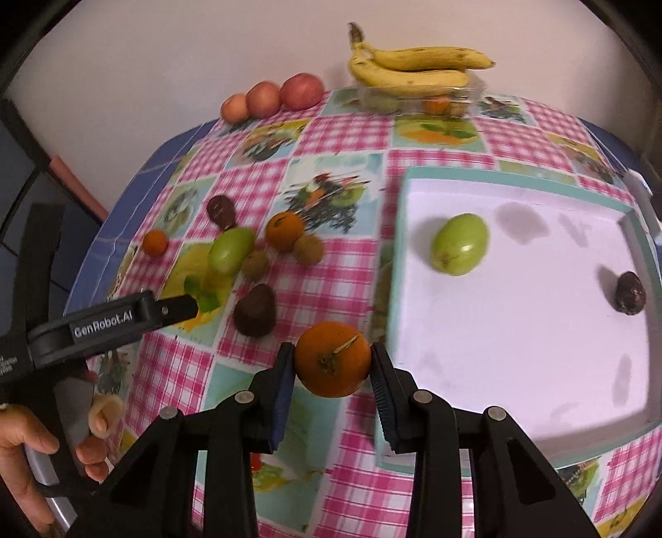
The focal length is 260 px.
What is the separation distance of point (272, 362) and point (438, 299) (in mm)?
133

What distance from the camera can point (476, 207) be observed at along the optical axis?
19.7cm

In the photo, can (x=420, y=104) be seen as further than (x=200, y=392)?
Yes

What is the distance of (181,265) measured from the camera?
27.0cm

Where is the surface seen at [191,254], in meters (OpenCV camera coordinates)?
(-0.167, -0.036, 0.273)

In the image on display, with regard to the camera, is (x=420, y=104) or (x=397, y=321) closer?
(x=397, y=321)

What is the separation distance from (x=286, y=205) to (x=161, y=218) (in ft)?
0.792

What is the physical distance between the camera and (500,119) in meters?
0.255

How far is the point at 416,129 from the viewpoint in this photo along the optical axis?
0.871ft

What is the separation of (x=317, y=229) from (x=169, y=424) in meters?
0.205

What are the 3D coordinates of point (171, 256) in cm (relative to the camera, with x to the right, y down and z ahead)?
(-20.6, -3.6, 28.4)

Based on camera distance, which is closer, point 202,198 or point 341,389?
point 341,389

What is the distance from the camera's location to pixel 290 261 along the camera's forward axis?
227 millimetres

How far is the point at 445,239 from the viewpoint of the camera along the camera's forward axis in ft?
0.507

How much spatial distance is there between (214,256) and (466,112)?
1.187 ft

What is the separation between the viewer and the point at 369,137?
0.275 m

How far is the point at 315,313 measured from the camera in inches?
7.77

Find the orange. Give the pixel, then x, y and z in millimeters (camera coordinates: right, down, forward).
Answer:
(333, 359), at (2, 31, 101)
